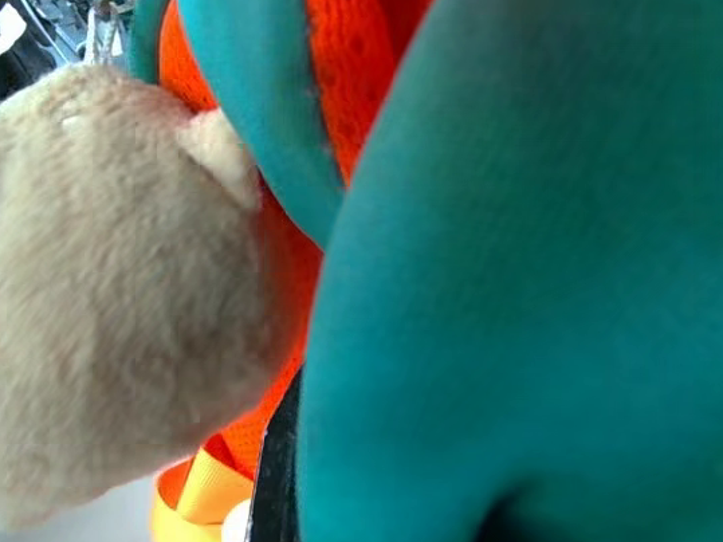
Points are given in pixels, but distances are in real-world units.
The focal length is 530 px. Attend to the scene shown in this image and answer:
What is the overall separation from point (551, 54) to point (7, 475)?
81 millimetres

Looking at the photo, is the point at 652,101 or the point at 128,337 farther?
the point at 128,337

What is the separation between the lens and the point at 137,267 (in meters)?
0.068

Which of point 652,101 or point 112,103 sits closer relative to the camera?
point 652,101

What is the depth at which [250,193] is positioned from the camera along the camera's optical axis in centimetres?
7.5

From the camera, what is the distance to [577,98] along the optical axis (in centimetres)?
4.3

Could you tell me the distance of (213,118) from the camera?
0.071 meters

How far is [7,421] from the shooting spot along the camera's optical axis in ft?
0.216

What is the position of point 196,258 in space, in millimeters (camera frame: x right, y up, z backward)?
(-23, 2, -72)

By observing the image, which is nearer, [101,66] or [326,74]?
[326,74]

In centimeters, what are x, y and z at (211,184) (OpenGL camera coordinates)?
(-2.1, 1.2, -7.2)

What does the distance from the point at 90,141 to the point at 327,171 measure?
0.111ft

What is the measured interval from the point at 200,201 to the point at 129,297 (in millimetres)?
16

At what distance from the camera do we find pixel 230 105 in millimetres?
67

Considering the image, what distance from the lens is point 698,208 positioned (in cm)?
4.6

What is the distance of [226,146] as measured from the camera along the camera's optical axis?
0.071 m

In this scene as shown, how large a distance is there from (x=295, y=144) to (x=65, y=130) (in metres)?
0.033

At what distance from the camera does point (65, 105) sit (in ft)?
0.235

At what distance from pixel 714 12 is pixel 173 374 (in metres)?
0.069

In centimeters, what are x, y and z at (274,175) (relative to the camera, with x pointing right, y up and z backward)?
(-1.2, 1.3, -6.9)

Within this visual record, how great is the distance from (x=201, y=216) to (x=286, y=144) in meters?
0.016
